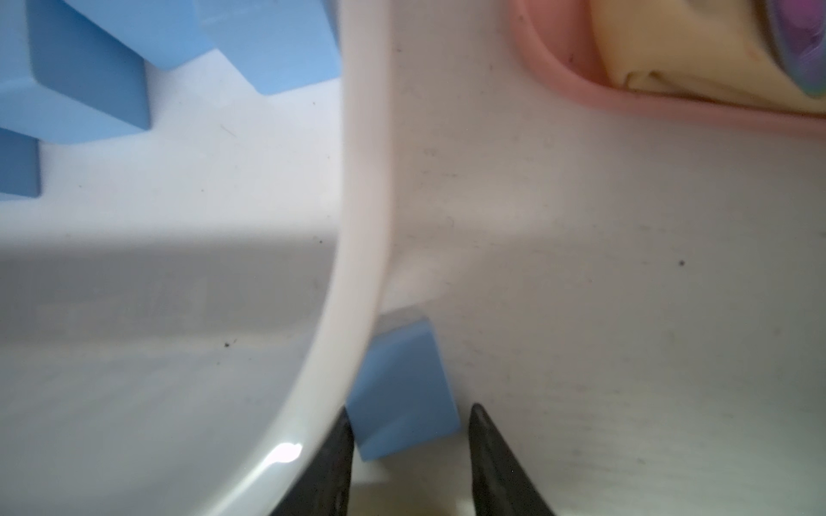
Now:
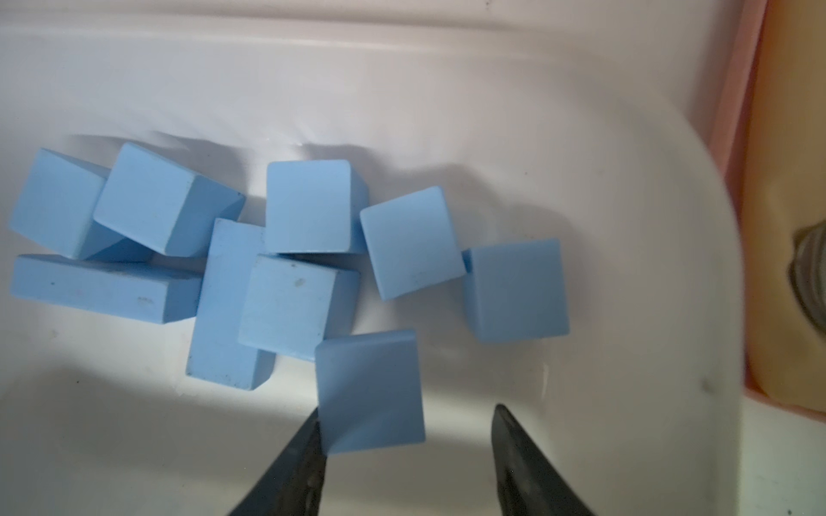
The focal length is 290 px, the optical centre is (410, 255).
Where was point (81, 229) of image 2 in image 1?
out of view
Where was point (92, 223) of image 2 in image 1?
out of view
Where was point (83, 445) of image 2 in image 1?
out of view
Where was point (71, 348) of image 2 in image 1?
out of view
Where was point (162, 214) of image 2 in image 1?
out of view
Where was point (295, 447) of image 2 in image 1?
on the gripper
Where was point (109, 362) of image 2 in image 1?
out of view
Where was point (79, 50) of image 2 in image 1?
out of view
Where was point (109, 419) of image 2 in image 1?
out of view
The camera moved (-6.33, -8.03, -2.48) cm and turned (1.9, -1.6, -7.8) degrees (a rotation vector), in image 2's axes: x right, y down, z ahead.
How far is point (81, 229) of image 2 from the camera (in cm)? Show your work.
Match in image 1: out of view, so can't triangulate
Depth by eye ≈ 10.3 cm
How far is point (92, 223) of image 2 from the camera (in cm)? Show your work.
Match in image 1: out of view, so can't triangulate
Depth by eye ≈ 10.4 cm
